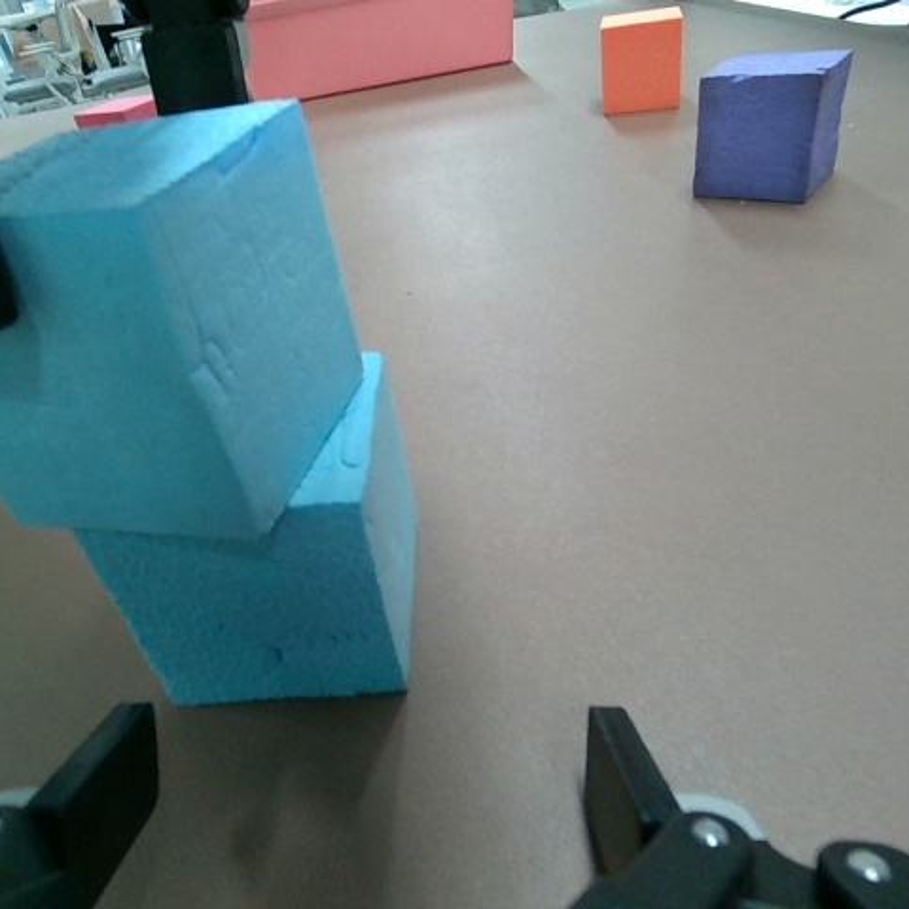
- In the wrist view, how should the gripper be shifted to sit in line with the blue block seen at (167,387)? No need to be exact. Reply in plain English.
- I'd say 31 mm left and 76 mm up.
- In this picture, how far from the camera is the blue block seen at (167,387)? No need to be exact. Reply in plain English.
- 117 mm, roughly.
